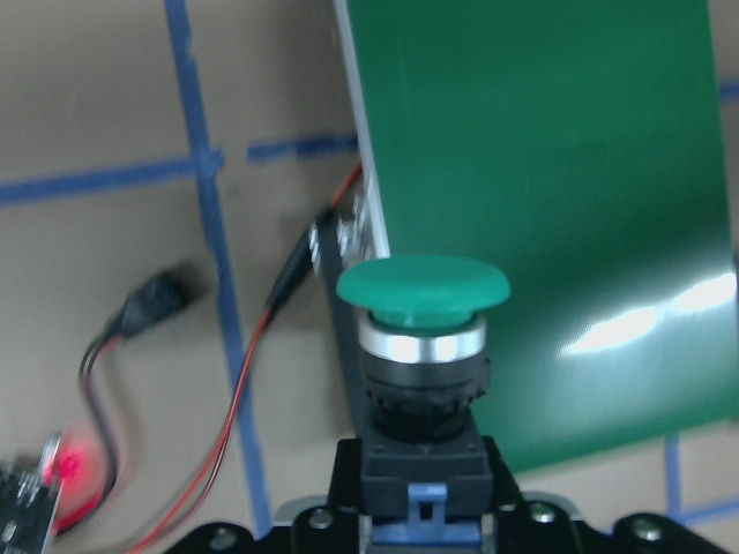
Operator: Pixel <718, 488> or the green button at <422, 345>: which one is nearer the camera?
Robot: green button at <422, 345>
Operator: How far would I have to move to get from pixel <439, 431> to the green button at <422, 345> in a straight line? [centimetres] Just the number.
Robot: 2.2
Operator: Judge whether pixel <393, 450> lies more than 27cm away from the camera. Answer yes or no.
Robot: No.
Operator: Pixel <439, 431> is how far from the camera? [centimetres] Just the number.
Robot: 12.4
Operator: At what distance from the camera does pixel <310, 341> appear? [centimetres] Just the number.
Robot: 28.1
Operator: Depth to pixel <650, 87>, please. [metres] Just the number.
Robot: 0.218
